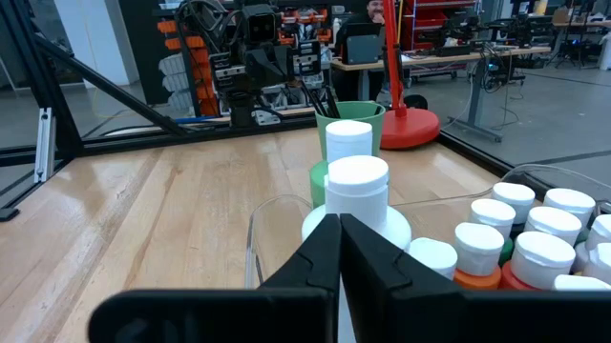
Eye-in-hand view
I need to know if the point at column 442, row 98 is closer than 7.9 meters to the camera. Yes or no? yes
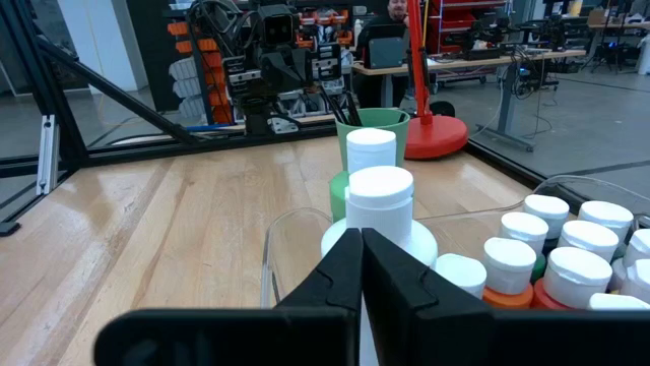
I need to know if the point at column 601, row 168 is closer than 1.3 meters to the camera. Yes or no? no
